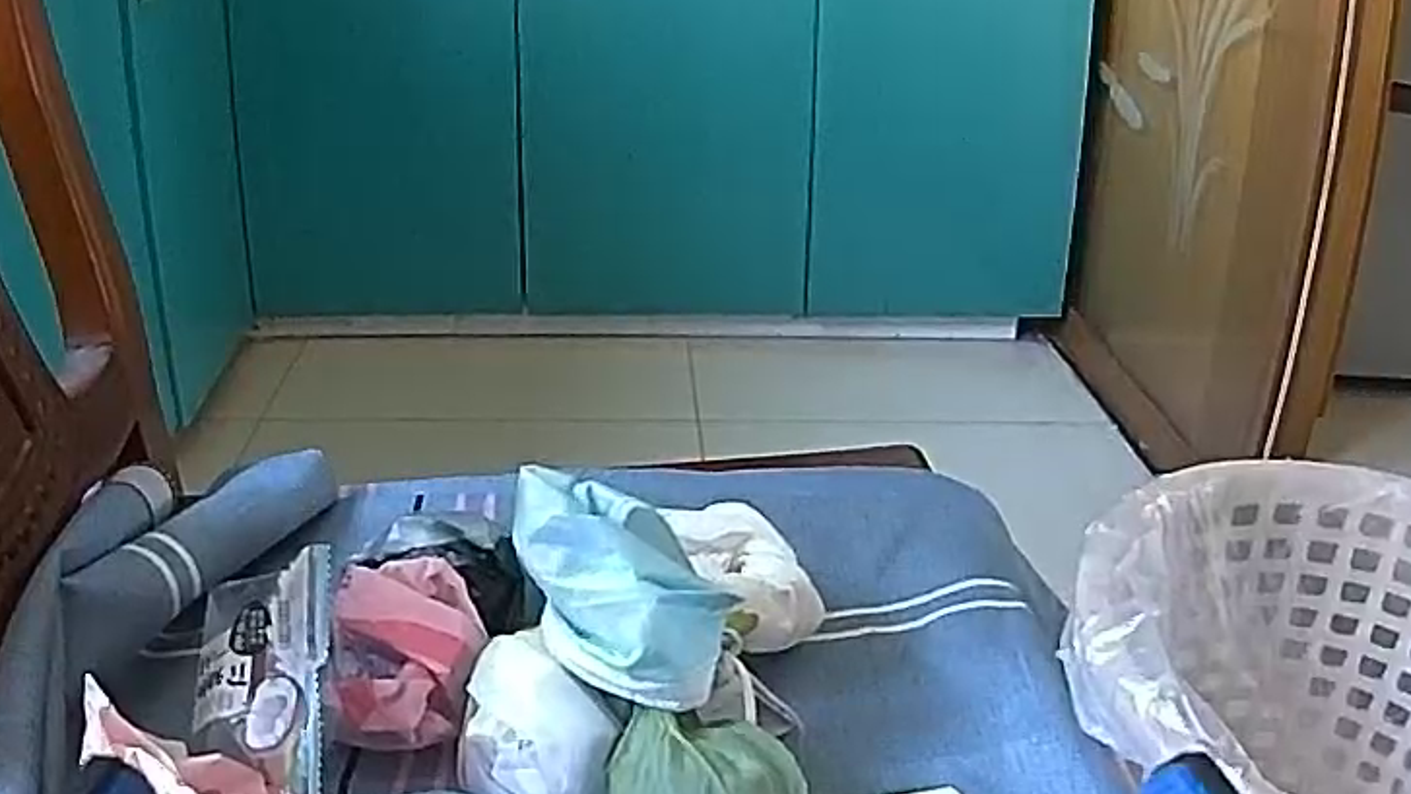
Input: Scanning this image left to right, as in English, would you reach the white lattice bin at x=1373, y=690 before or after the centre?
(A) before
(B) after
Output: B
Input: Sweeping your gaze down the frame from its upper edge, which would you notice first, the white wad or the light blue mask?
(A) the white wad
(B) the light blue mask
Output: B
